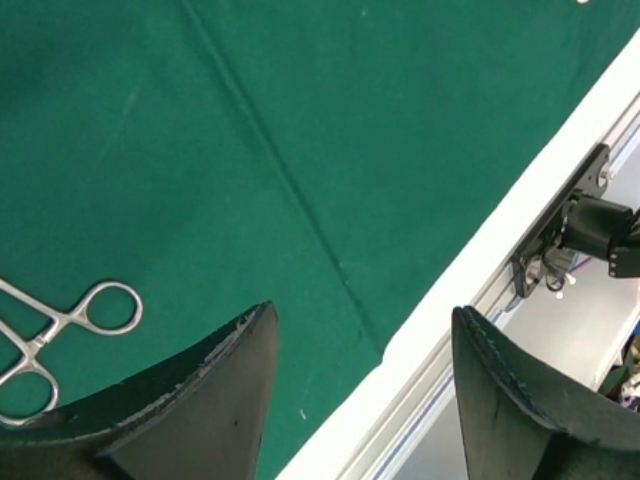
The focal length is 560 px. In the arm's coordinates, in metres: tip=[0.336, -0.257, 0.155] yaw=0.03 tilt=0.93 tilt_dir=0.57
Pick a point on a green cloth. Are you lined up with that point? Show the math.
Green cloth: pixel (222, 107)
Going straight down, the gripper lands at: (127, 195)
Offset right in the picture ≈ 0.050 m
Offset up in the picture ≈ 0.028 m
Picture right, in the arm's axes = (cos(yaw), sin(yaw)) = (cos(0.03), sin(0.03)) = (1.000, 0.030)
Picture up, in the arm's axes = (-sin(yaw), cos(yaw)) = (-0.030, 1.000)
Move = offset right × picture right + offset up × picture up = 0.050 × (1.000, 0.030) + 0.028 × (-0.030, 1.000) = (0.049, 0.030) m
Target = tip + move = (0.336, -0.257) + (0.049, 0.030) = (0.385, -0.227) m
Length of the move = √(0.049² + 0.030²) = 0.057 m
Lined up (within 0.02 m)? 0.057 ≥ 0.02, so no
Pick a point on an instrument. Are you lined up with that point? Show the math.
Instrument: pixel (27, 365)
Going straight down, the gripper lands at: (127, 195)
Offset right in the picture ≈ -0.052 m
Offset up in the picture ≈ -0.058 m
Picture right, in the arm's axes = (cos(yaw), sin(yaw)) = (cos(0.03), sin(0.03)) = (1.000, 0.030)
Picture up, in the arm's axes = (-sin(yaw), cos(yaw)) = (-0.030, 1.000)
Move = offset right × picture right + offset up × picture up = -0.052 × (1.000, 0.030) + (-0.058) × (-0.030, 1.000) = (-0.050, -0.060) m
Target = tip + move = (0.336, -0.257) + (-0.050, -0.060) = (0.286, -0.317) m
Length of the move = √((-0.050)² + (-0.060)²) = 0.078 m
Lined up (within 0.02 m)? 0.078 ≥ 0.02, so no
